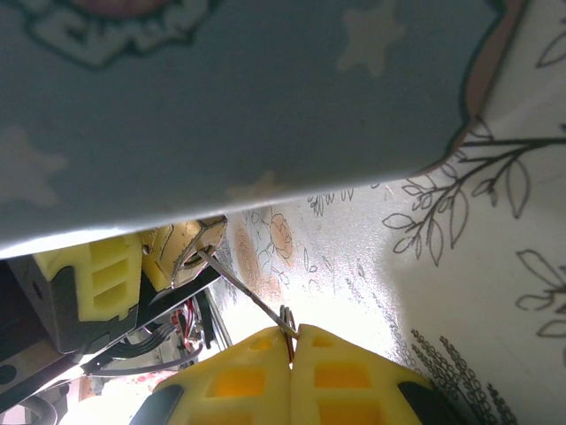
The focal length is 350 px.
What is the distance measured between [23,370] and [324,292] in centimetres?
10.7

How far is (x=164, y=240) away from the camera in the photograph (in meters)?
0.09

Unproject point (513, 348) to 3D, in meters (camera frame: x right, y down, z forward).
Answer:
(0.031, 0.019, 0.047)

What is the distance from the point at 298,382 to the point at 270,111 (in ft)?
0.16

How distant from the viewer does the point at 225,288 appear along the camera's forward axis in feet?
0.81

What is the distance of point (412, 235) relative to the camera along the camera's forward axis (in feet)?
0.20

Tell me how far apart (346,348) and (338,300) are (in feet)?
0.06

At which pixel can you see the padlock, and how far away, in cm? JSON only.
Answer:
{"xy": [181, 252], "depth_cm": 8.6}

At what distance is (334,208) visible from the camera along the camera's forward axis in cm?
8.3

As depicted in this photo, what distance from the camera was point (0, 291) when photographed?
118 millimetres

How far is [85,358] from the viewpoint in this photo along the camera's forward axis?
11.5 centimetres

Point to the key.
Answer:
(255,298)

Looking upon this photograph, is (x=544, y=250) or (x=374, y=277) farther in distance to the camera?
(x=374, y=277)

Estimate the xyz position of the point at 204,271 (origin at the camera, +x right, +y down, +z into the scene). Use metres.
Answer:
(-0.036, 0.026, 0.155)

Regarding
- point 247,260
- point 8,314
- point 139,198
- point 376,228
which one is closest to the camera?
point 139,198

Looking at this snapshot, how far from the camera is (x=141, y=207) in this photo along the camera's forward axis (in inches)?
1.43

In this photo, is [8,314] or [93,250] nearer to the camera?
[93,250]

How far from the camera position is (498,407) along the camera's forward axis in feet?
0.17

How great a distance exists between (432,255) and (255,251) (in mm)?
106
